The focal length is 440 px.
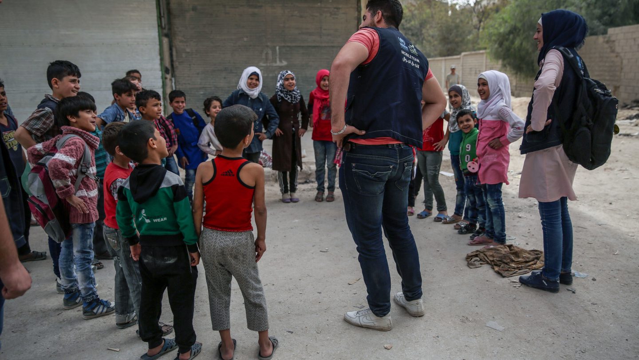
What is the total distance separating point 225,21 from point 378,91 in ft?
23.2

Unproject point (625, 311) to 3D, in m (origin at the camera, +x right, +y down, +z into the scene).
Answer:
(2.23, 0.96, 3.19)

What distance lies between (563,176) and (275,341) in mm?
2494

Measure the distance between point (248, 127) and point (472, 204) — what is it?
3189mm

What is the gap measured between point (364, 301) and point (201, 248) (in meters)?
1.43

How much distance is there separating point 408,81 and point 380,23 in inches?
17.0

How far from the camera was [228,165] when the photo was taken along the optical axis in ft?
8.39

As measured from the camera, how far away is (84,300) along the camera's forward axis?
3.37m

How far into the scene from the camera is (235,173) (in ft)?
8.35

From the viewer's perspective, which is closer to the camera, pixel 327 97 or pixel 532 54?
pixel 327 97

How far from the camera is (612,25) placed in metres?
17.3

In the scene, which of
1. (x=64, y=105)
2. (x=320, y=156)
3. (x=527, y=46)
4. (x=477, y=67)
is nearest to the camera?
(x=64, y=105)

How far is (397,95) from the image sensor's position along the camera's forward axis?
2.82m

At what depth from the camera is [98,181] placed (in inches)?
152

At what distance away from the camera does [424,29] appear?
3906 centimetres

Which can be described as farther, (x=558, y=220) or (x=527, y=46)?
(x=527, y=46)

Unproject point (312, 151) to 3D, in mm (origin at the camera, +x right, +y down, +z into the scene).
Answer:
(-154, -591, 9203)

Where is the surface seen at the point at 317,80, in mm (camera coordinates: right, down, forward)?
(-35, -1455, 6383)

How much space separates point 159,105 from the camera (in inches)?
184

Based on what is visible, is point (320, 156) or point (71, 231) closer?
point (71, 231)

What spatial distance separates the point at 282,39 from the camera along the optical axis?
941cm

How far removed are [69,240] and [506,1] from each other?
37.2 m

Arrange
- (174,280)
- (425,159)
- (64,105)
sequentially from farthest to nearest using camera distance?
1. (425,159)
2. (64,105)
3. (174,280)
